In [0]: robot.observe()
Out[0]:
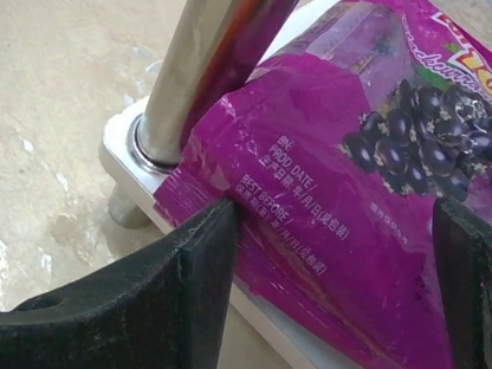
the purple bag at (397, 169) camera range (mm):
162
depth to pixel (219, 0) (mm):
127
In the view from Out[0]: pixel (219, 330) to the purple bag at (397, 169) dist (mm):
76
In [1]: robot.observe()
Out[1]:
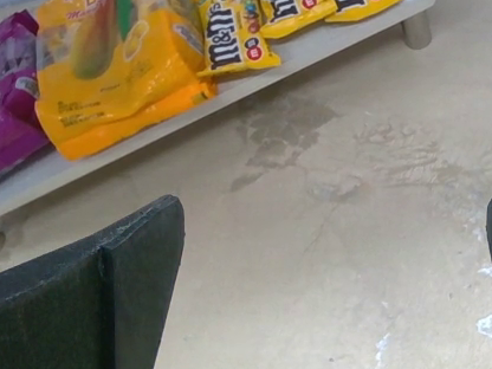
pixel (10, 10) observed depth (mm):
801
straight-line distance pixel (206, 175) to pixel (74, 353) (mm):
390
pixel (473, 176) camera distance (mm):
368
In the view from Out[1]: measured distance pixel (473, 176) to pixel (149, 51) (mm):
265
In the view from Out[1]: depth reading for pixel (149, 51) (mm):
404
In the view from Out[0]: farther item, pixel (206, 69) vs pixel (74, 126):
pixel (74, 126)
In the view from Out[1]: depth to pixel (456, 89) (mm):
411
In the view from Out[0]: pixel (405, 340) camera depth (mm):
142
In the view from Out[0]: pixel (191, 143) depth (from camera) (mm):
153
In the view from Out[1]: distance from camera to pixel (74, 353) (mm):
97
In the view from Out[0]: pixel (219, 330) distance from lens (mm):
128
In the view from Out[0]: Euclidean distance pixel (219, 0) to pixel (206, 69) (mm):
24
